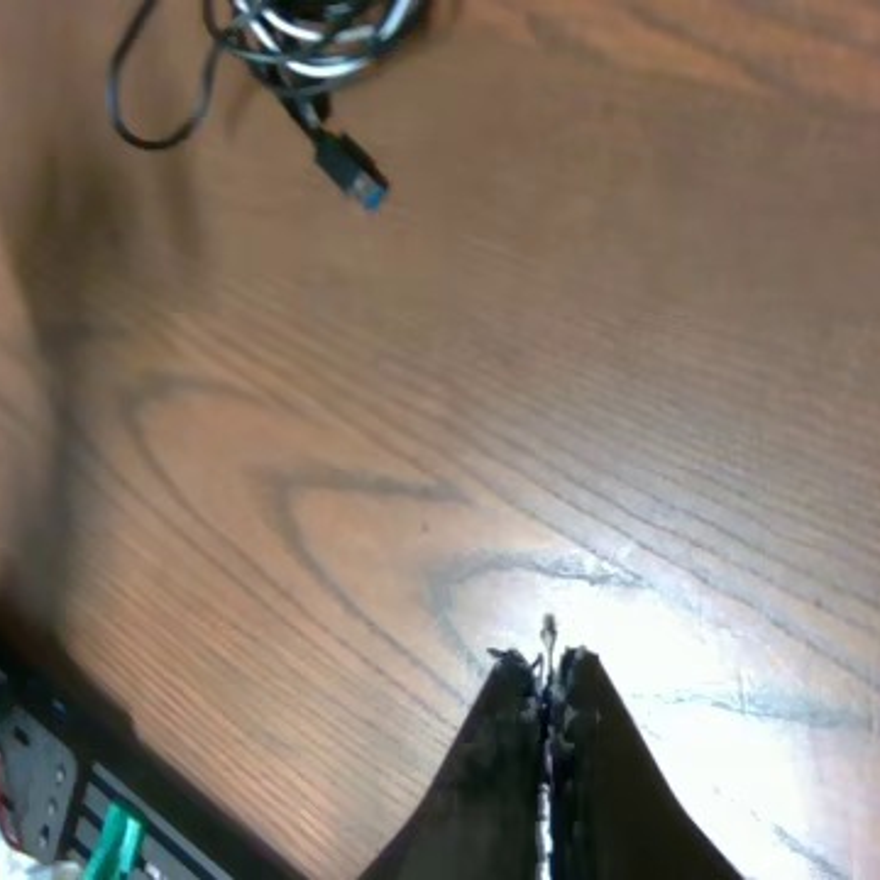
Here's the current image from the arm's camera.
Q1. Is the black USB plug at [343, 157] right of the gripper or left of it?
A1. For the black USB plug at [343, 157], it's left.

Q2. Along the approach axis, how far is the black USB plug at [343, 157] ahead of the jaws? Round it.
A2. It's 29 centimetres.

